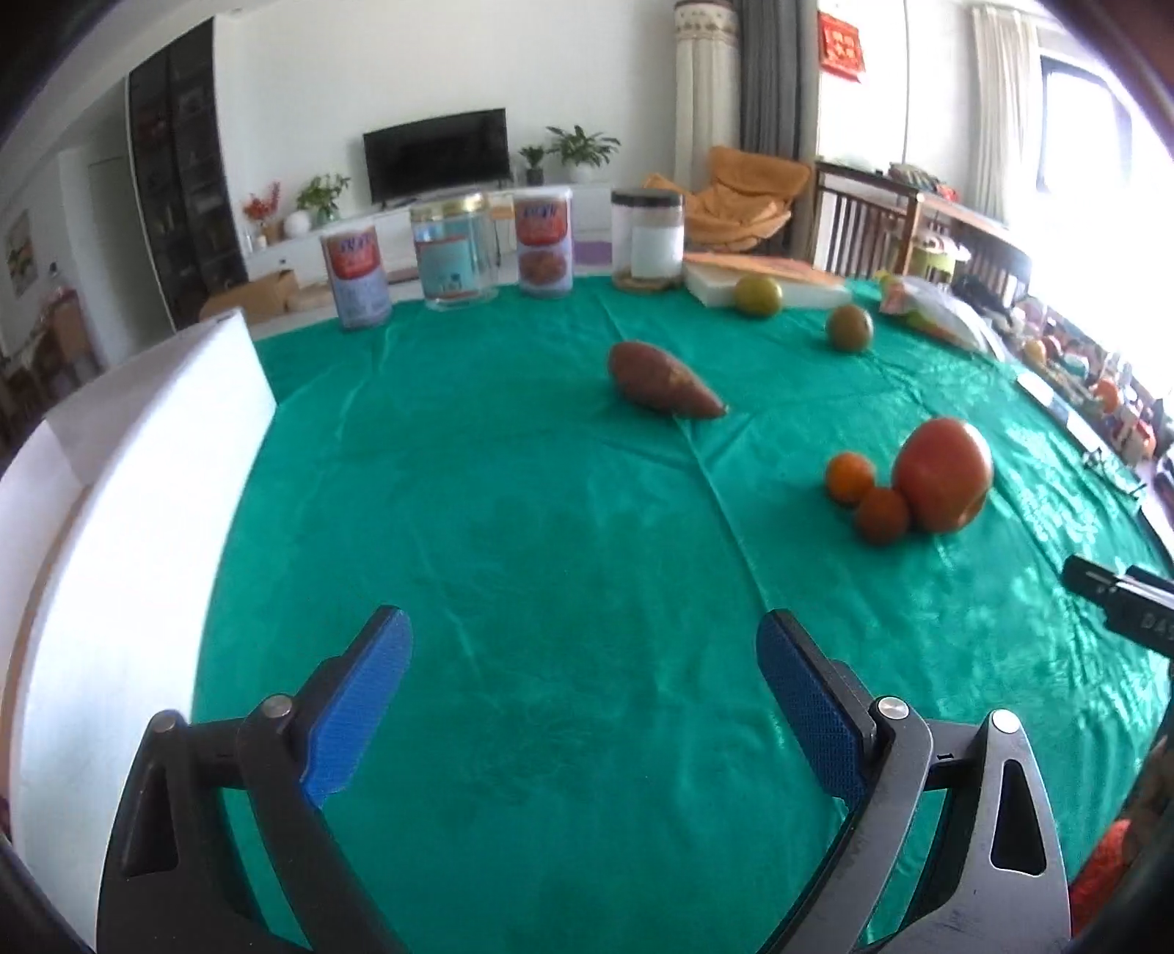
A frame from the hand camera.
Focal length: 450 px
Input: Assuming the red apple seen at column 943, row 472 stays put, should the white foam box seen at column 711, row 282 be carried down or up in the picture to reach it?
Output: Down.
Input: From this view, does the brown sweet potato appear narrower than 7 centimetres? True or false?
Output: True.
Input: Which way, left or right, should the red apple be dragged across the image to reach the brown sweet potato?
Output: Left.
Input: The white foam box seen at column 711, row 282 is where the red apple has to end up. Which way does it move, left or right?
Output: Left.
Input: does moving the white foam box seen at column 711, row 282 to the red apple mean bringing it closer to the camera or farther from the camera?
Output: Closer.
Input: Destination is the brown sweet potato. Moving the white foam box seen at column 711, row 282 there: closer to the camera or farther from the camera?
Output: Closer.
